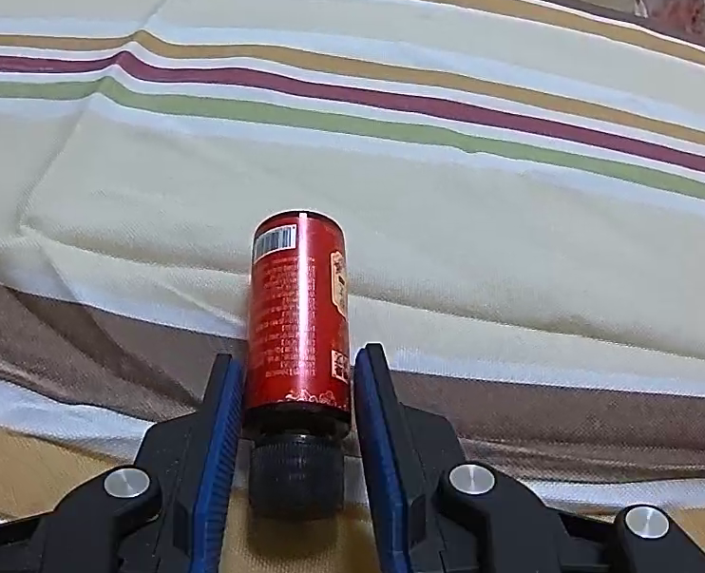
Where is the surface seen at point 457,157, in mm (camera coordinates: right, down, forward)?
(38, -45, 203)

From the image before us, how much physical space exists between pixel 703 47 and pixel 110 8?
0.357 metres

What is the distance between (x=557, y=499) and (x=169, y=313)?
0.361 ft

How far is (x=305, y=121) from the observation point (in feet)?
0.672

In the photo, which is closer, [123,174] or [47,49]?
[123,174]

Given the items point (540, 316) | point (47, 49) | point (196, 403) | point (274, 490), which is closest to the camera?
point (274, 490)

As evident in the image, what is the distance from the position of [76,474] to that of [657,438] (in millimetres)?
149

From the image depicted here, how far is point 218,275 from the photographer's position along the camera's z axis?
15.9 cm

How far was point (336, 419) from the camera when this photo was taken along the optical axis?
0.116m

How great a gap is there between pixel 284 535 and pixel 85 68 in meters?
0.198

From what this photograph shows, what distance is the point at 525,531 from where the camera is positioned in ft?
0.231

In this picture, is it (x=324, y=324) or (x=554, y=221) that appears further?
(x=554, y=221)

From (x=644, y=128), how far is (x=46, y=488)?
0.262 metres

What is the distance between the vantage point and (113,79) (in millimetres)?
207

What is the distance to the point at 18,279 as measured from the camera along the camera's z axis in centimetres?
14.6

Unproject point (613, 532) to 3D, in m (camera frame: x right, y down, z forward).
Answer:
(0.037, 0.035, 0.071)

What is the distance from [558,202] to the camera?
7.68 inches

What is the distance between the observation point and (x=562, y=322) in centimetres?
16.4

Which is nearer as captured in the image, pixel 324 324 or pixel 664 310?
pixel 324 324

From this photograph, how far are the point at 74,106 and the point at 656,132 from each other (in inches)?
9.78

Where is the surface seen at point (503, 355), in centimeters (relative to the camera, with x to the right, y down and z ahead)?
(4.1, 1.9, 15.5)

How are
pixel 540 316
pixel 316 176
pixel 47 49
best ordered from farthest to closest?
pixel 47 49
pixel 316 176
pixel 540 316

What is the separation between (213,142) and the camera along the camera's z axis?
0.631 ft
